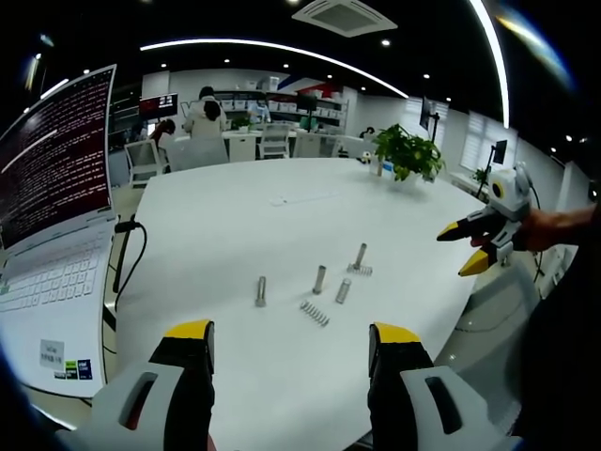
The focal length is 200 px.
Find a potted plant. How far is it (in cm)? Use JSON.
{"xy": [411, 154], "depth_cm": 75.5}
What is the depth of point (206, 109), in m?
1.86
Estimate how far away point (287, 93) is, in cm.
477.9
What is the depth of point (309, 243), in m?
0.46
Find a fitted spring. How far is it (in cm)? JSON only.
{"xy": [307, 307], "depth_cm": 30.8}
